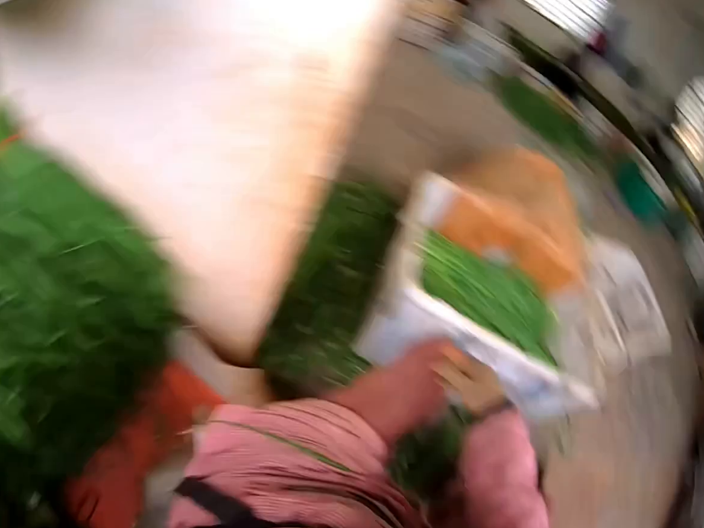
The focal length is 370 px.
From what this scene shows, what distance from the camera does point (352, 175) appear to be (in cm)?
133.5

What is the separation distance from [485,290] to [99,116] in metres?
0.96

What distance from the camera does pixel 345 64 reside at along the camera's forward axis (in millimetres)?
303

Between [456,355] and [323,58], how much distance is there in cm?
43.4

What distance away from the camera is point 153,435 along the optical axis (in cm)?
65.2

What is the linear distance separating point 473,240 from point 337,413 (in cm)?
68.1

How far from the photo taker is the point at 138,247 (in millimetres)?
556

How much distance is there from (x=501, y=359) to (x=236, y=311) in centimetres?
60.7

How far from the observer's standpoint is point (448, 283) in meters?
0.94

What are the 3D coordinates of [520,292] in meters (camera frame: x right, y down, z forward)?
(0.495, 0.081, 0.996)

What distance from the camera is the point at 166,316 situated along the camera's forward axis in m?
0.70

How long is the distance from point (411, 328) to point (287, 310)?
361mm

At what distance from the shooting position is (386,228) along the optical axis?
137.4 cm

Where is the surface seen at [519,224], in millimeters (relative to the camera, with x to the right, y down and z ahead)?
(498, -111, 1006)

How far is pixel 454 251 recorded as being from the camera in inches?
37.98

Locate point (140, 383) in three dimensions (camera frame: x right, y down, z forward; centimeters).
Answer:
(-46.1, 27.3, 69.5)

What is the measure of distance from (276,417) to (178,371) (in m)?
0.40

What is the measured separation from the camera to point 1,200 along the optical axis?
1.299ft
